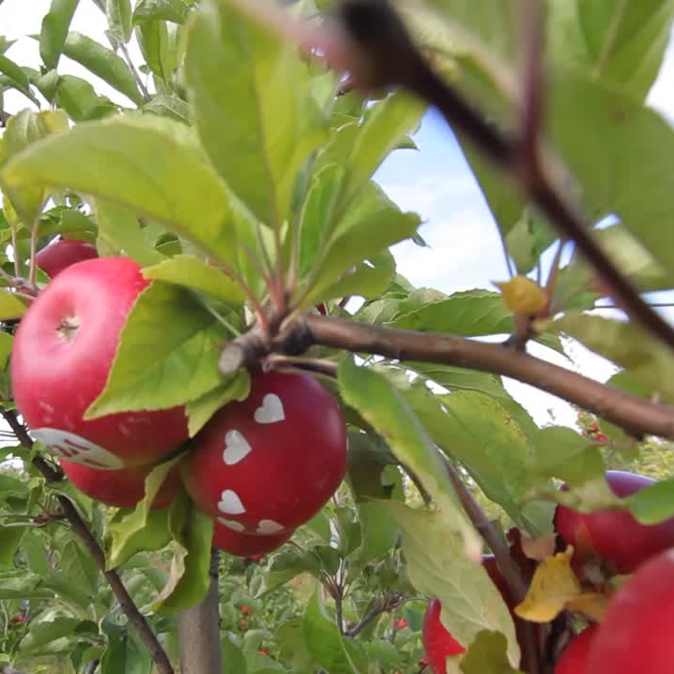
Can you estimate how wide the ripe red apple @ (83, 370) actually is?
A) 170 millimeters
B) 368 millimeters
C) 79 millimeters
D) 793 millimeters
C
Of the two, the brown twig @ (468, 358) and the green leaf @ (652, 190), which one is farther back?
A) the brown twig
B) the green leaf
A
Tell me how far it is between the brown twig @ (468, 358) and the ripe red apple @ (83, 370).
A) 142 millimeters
B) 282 millimeters
C) 559 millimeters
D) 1109 millimeters
A
How far away from the viewer does the ripe red apple @ (83, 370) sit?
A) 333 millimeters
B) 127 millimeters
C) 78 millimeters
D) 206 millimeters
A
